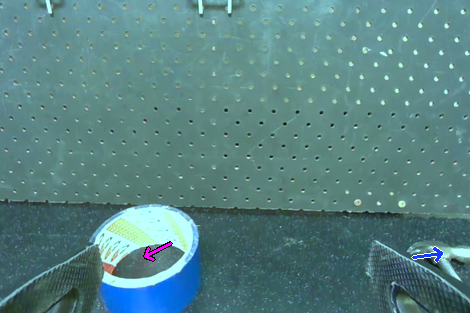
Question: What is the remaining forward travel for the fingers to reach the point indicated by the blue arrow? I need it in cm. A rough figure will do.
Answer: 12 cm.

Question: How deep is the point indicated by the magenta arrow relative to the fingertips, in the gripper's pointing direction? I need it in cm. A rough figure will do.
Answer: 13 cm.

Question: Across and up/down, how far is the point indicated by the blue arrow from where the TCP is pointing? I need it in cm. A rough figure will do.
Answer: Right 19 cm, down 13 cm.

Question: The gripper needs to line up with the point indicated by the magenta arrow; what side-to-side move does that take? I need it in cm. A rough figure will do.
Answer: Left 9 cm.

